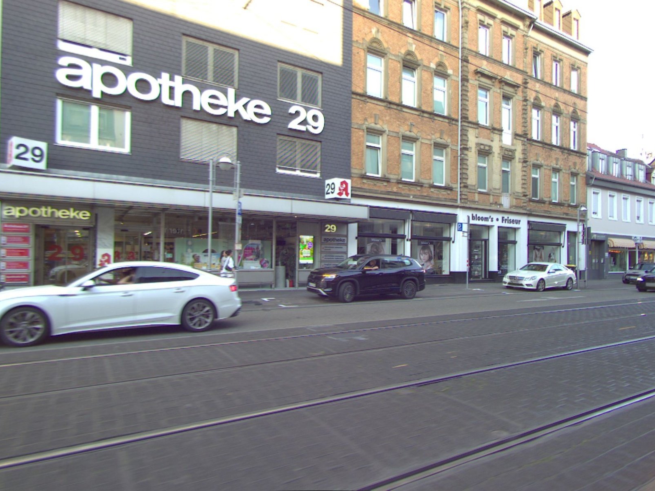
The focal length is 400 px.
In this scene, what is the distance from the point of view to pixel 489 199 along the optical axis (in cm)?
2430

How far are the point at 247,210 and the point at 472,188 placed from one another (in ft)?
47.4

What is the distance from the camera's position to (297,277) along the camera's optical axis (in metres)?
17.8

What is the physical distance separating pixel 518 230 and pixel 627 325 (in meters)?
18.3

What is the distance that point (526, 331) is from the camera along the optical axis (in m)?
7.62

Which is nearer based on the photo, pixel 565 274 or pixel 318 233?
pixel 318 233

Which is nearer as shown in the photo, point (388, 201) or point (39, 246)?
point (39, 246)

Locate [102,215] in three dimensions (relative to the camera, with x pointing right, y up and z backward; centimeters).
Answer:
(-774, 101, -1382)

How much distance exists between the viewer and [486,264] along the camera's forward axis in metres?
24.7

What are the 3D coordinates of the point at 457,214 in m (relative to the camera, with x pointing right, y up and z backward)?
(7.37, 1.70, -22.96)

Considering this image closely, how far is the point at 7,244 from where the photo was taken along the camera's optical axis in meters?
12.5

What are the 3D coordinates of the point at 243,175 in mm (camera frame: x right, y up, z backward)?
(-3425, 2751, -16451)

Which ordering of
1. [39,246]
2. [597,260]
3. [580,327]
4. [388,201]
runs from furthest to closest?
[597,260] → [388,201] → [39,246] → [580,327]

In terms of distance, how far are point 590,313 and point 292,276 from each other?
37.2 ft

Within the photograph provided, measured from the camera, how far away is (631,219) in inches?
1352

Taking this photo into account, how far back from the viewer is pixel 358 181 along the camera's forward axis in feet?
64.2

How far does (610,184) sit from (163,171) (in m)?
33.1

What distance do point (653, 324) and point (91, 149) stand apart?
1653 centimetres

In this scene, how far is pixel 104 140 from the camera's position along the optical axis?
1409 cm

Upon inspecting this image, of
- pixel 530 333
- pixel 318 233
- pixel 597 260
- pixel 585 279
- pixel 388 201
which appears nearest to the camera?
pixel 530 333

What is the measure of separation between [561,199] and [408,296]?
774 inches

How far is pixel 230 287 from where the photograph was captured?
8.44 metres

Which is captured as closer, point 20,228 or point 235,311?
point 235,311
